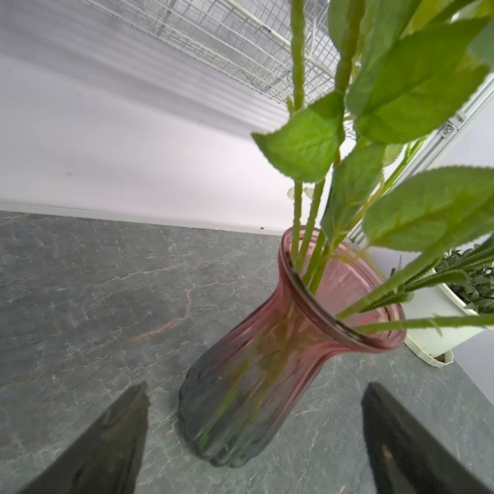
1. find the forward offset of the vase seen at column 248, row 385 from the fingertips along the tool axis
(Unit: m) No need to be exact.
About 0.08 m
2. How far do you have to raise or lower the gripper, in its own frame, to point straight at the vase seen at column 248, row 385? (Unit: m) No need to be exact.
0.10 m down
